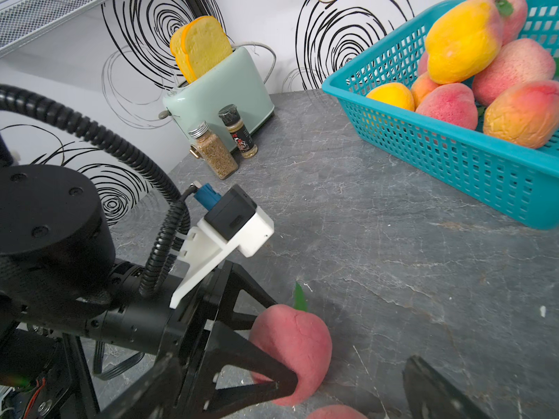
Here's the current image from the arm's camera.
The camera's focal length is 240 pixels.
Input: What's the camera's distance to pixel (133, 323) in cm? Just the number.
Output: 17.2
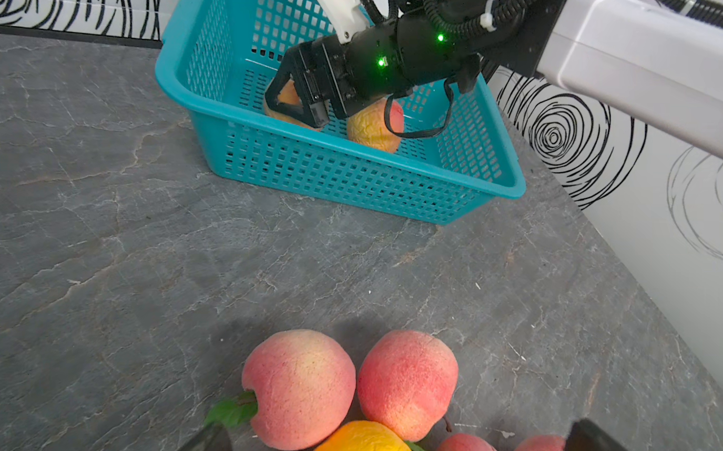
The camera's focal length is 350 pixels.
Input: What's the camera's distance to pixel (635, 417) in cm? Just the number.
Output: 38.8
